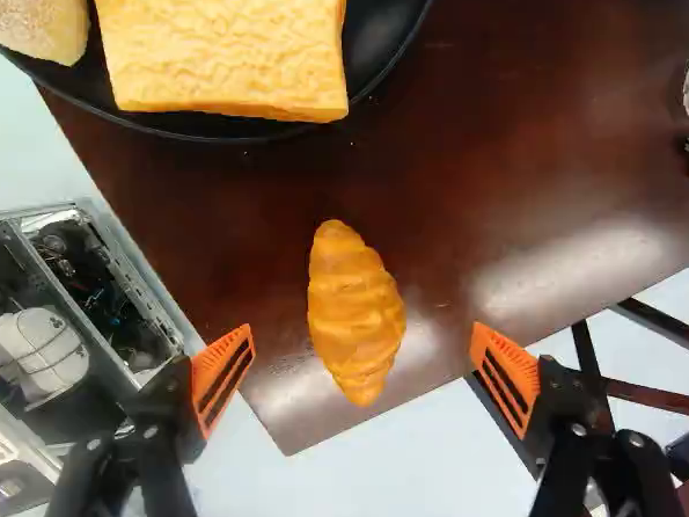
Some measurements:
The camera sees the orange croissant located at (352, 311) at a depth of 16.8 cm.
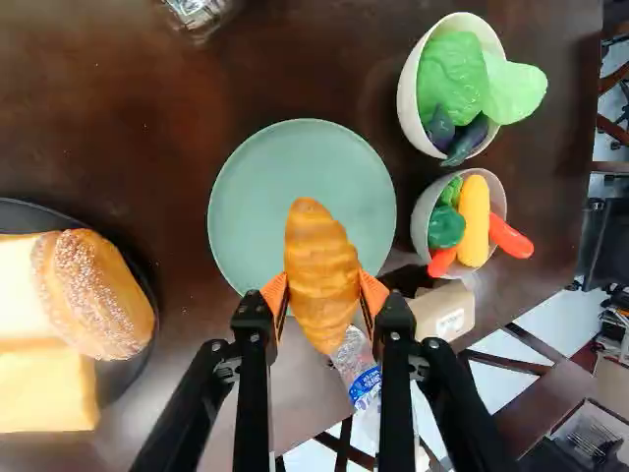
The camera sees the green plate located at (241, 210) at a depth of 27.9 cm.
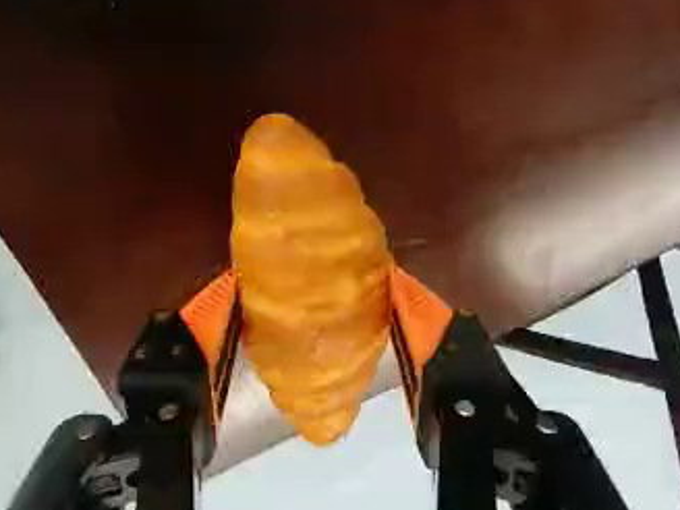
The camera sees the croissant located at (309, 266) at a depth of 17.1 cm.
